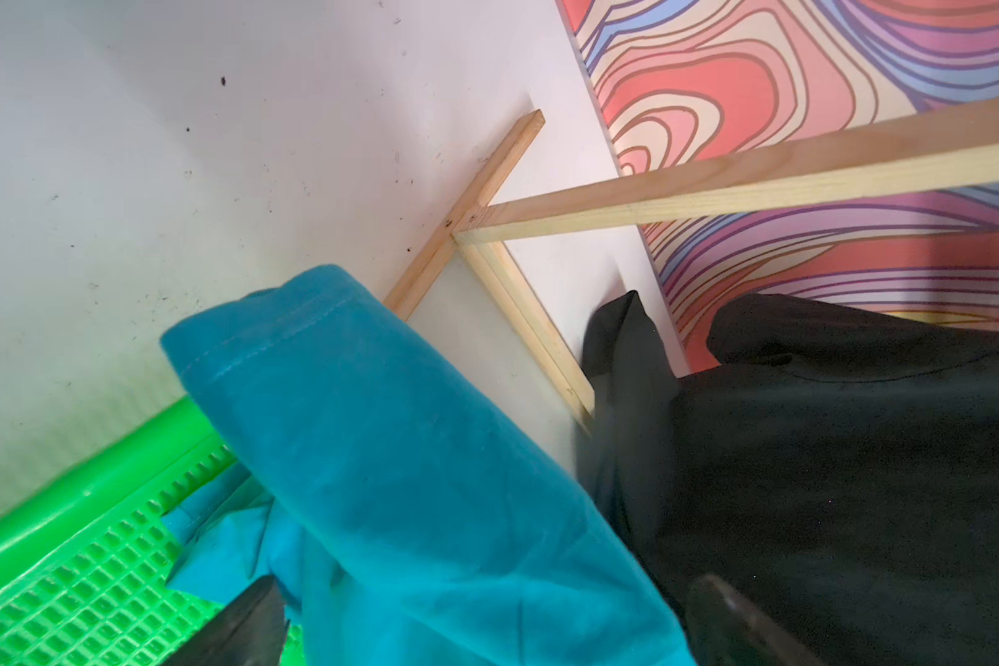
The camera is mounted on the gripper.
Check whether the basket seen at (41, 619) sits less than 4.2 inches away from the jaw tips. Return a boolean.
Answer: false
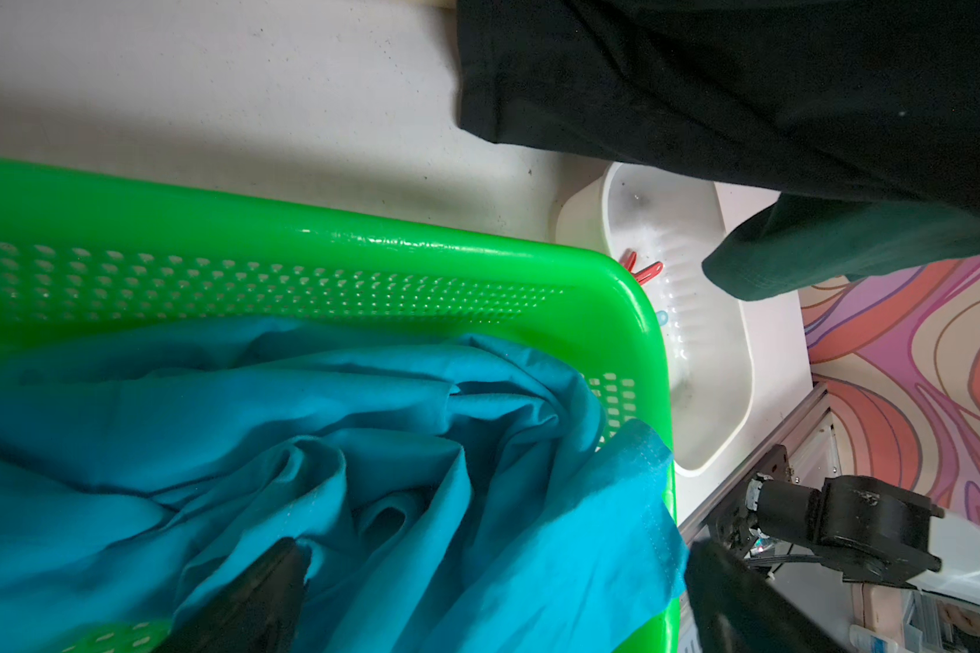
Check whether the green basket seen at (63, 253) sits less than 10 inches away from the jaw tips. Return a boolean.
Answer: true
